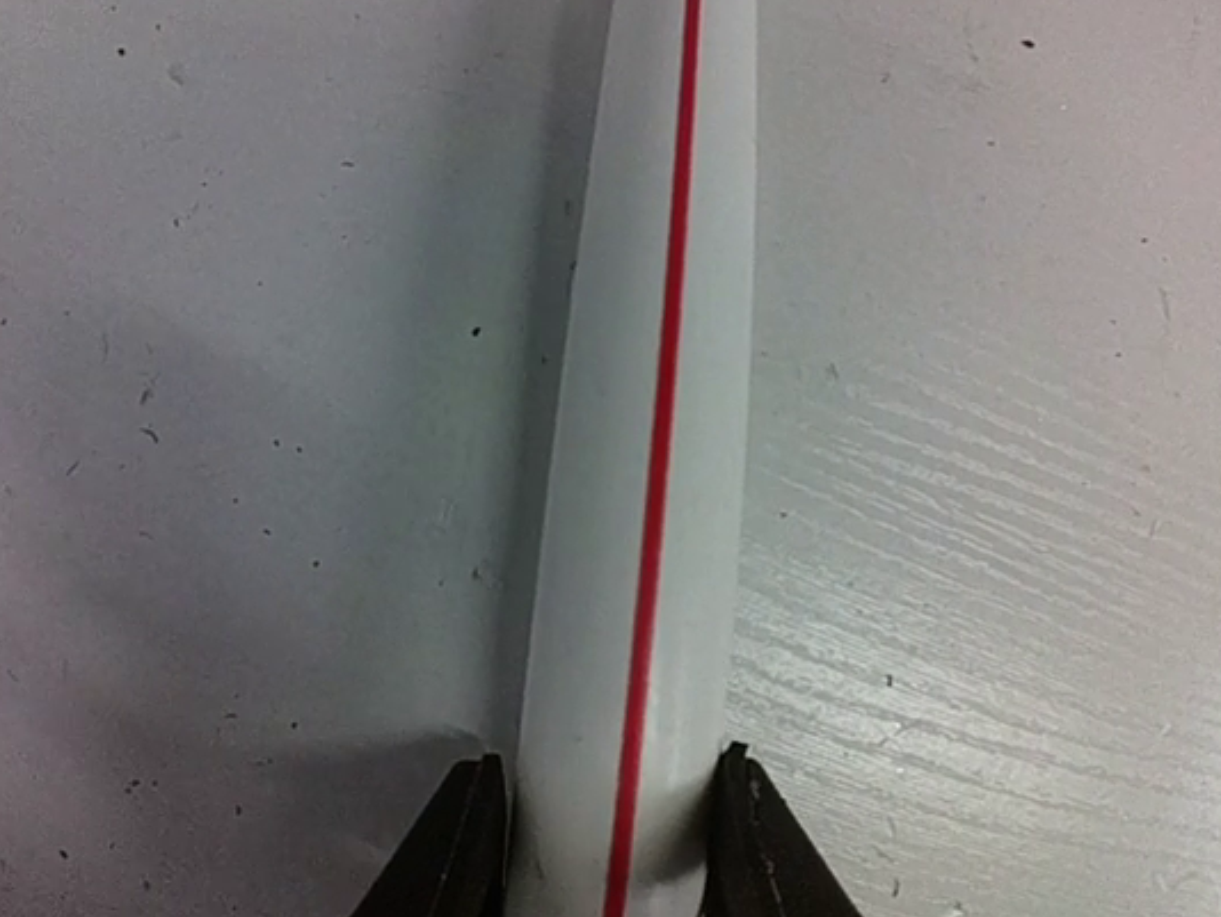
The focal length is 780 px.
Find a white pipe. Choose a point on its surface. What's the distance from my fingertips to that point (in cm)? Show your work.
Where the fingertips would meet: at (616, 786), depth ≈ 9.4 cm
White pipe: at (641, 538), depth ≈ 10.8 cm
Forward = object depth − fingertip depth = 10.8 − 9.4 = 1.4 cm
Right of the fingertips ≈ 0.4 cm
Down from the fingertips ≈ -3.1 cm
Straight-line distance = √(forward² + right² + down²) = √(1.4² + 0.4² + (-3.1)²) = 3.4 cm
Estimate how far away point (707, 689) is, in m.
0.10
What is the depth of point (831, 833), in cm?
9.9
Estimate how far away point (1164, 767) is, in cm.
10.3
